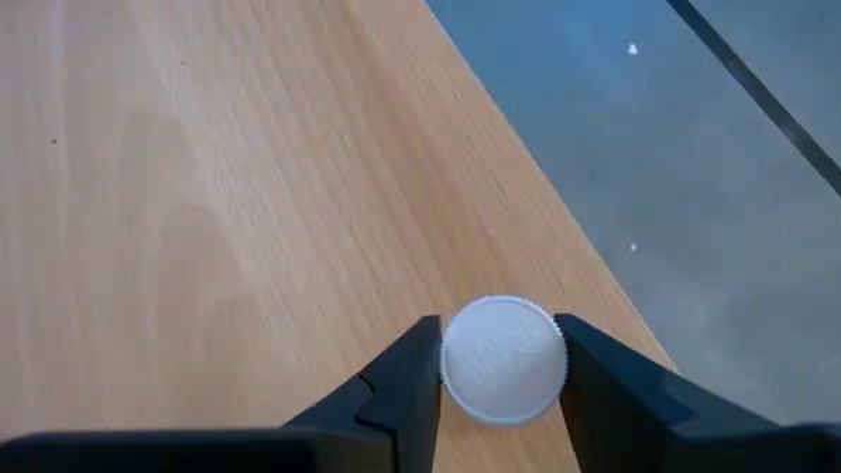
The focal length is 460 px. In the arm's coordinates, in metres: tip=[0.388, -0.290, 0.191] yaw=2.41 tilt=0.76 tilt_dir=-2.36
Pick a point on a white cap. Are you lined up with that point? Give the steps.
White cap: at (503, 359)
Where the gripper would land if lowered vertically: (504, 332)
Gap right in the picture ≈ -0.003 m
Gap up in the picture ≈ -0.008 m
Picture right, in the arm's axes = (cos(yaw), sin(yaw)) = (cos(2.41), sin(2.41)) = (-0.744, 0.668)
Picture up, in the arm's axes = (-sin(yaw), cos(yaw)) = (-0.668, -0.744)
Move = gap right × picture right + gap up × picture up = -0.003 × (-0.744, 0.668) + (-0.008) × (-0.668, -0.744) = (0.008, 0.004) m
Target = tip + move = (0.388, -0.290) + (0.008, 0.004) = (0.396, -0.286) m
Distance to move = √(0.008² + 0.004²) = 0.009 m
Lined up (within 0.02 m)? 0.009 < 0.02, so yes
